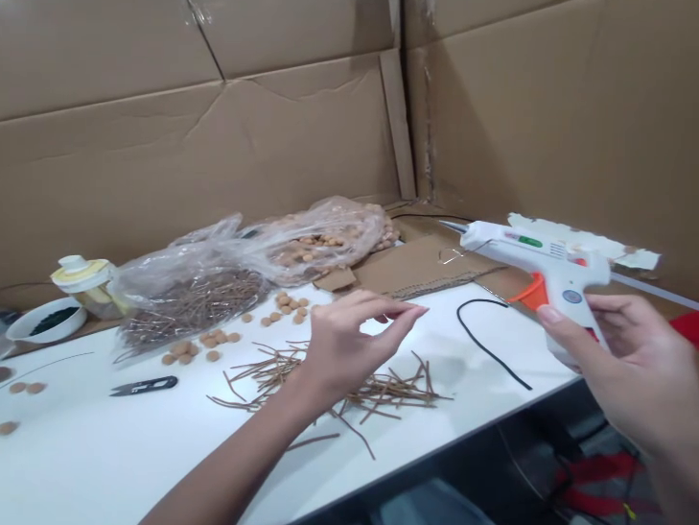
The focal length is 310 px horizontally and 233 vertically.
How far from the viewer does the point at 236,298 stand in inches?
20.79

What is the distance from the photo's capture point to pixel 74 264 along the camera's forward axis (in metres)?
0.507

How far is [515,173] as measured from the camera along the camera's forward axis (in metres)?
0.527

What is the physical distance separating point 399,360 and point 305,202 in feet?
1.591

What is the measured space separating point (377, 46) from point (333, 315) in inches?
27.19

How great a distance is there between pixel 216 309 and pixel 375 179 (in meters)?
0.532

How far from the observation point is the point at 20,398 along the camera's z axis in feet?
1.515

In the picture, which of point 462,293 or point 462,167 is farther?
point 462,167

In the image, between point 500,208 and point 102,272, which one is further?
point 500,208

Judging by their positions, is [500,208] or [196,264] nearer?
[196,264]

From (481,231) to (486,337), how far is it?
0.852ft

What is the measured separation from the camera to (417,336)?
448 mm

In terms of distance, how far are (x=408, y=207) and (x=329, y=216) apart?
0.341 meters

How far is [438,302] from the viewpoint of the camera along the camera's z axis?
0.491 meters

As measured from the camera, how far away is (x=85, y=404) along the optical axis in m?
0.437

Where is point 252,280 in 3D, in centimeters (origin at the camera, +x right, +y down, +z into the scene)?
(-18.0, 4.2, 57.4)

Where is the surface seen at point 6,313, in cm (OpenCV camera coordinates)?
(-71.5, 14.0, 62.0)

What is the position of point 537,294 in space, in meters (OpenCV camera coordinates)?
(0.136, 0.029, 0.243)

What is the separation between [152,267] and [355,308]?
41.2cm

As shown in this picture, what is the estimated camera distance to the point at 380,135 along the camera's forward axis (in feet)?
2.233

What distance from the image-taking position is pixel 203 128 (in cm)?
52.2
